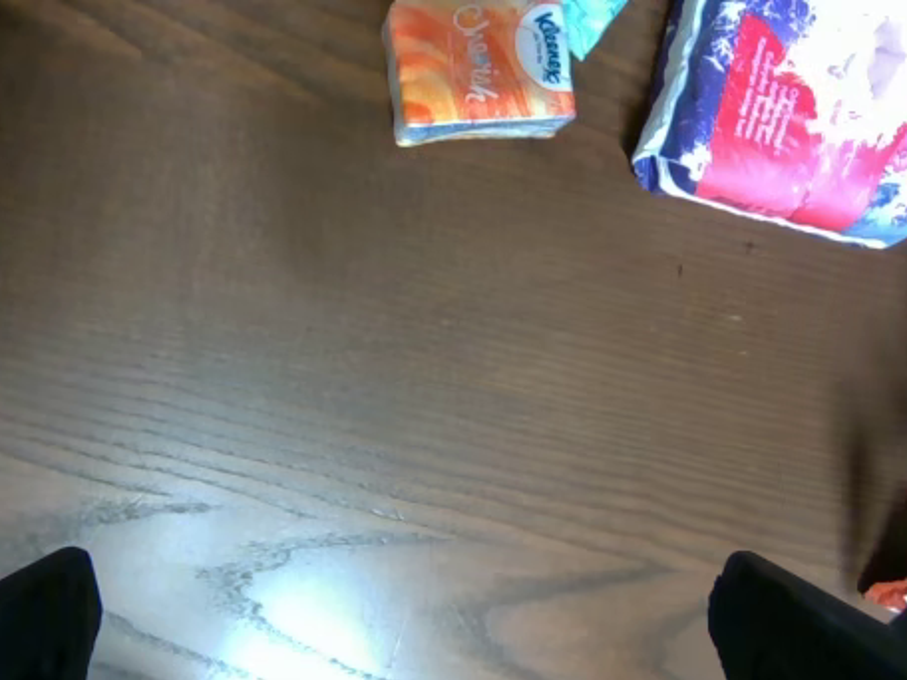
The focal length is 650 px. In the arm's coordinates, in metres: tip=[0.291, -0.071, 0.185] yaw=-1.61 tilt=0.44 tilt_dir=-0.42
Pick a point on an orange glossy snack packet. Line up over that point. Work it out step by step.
Orange glossy snack packet: pixel (478, 52)
Spot straight below the gripper: (322, 411)
Gap right in the image ≈ 0.058 m
Gap up in the image ≈ 0.147 m
Image right, in the arm's axes = (cos(yaw), sin(yaw)) = (cos(-1.61), sin(-1.61)) = (-0.039, -0.999)
Image up, in the arm's axes = (-sin(yaw), cos(yaw)) = (0.999, -0.039)
Move = gap right * image right + gap up * image up = 0.058 * (-0.039, -0.999) + 0.147 * (0.999, -0.039) = (0.145, -0.064) m
New position = tip + move = (0.291, -0.071) + (0.145, -0.064) = (0.436, -0.135) m
Length of the move = sqrt(0.145^2 + (-0.064)^2) = 0.158 m
Lined up to begin with (within 0.02 m)? 0.158 >= 0.02, so no
